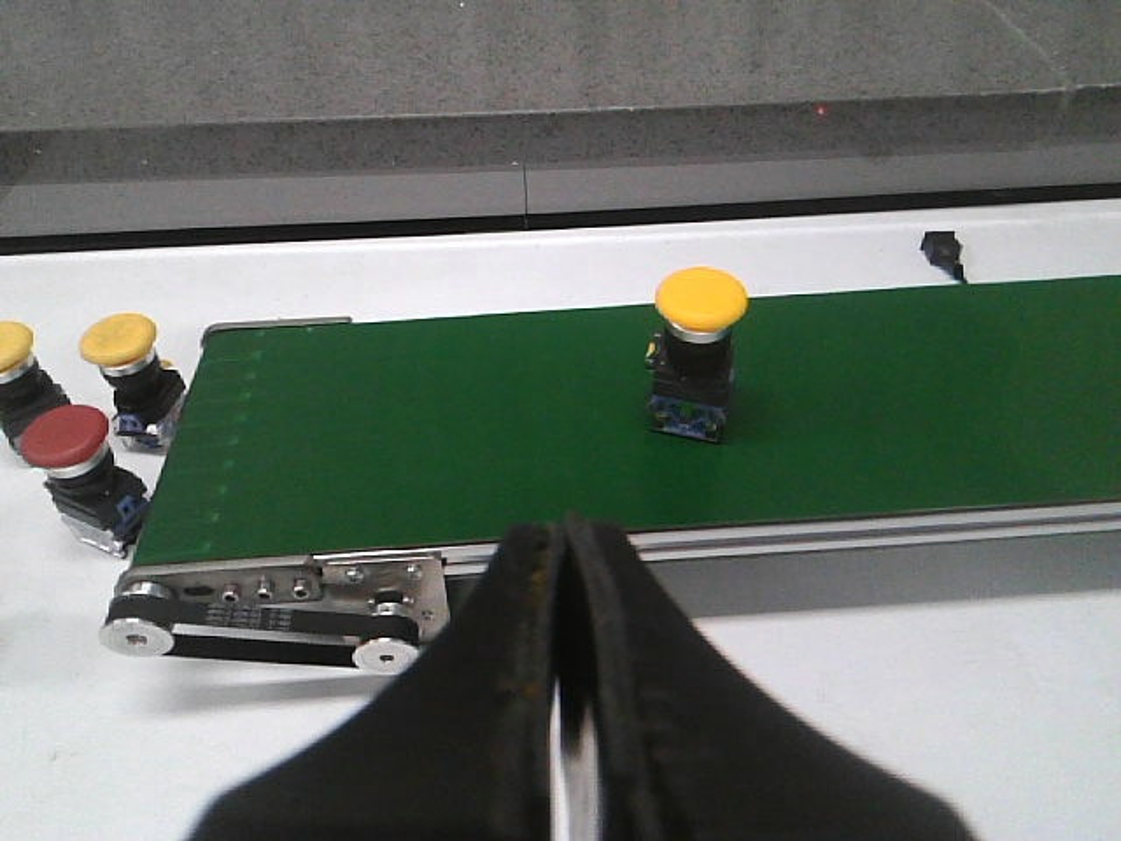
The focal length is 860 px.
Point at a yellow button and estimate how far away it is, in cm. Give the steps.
Location: (703, 298)
Opposite edges: (655, 299), (747, 299)
Size in pixels = 747 - 655 = 92 px
Real size ≈ 3.7 cm
Distance from the camera = focal length * real size / size in pixels = 860 * 3.7 / 92 = 34.6 cm
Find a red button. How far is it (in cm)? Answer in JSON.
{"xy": [63, 437], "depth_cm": 39.8}
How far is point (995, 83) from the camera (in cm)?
59.1
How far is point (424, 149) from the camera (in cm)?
59.4
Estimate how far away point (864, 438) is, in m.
0.396
